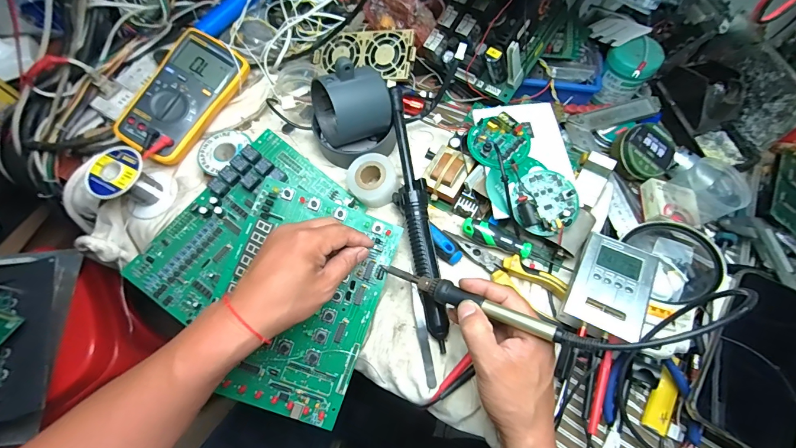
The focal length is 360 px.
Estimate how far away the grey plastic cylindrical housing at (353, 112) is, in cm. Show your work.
Opposite edges: (346, 57), (346, 169)
Real size ≈ 13.6 cm
Size in the image = 169 - 57 = 112 px
Depth = focal length * real size / size in the image = 360 * 13.6 / 112 = 43.7 cm
